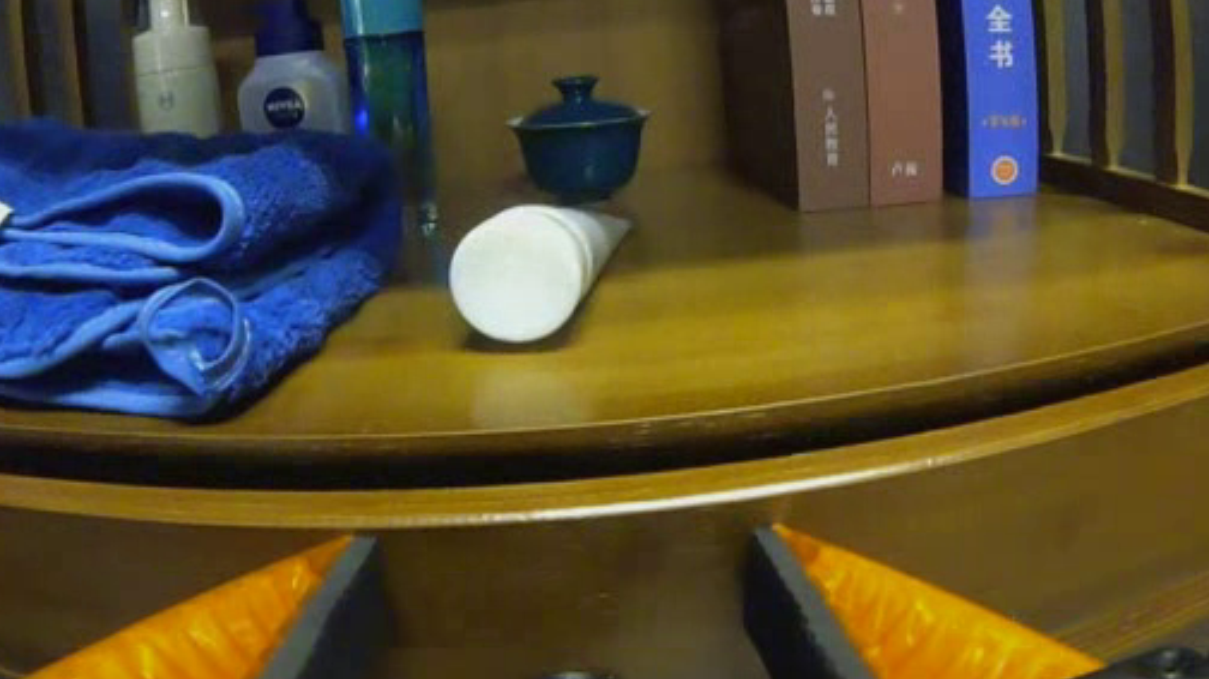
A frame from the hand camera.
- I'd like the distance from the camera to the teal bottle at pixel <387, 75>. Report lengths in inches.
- ~13.8 inches
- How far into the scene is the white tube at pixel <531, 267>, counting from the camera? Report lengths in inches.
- ~8.0 inches
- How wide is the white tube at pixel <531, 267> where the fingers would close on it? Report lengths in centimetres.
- ~3.6 centimetres
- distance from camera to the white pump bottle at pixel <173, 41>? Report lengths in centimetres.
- ~35.2 centimetres
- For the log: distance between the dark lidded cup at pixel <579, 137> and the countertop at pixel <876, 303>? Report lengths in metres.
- ~0.195 metres
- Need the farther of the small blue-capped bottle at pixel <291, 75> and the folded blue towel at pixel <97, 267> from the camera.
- The small blue-capped bottle
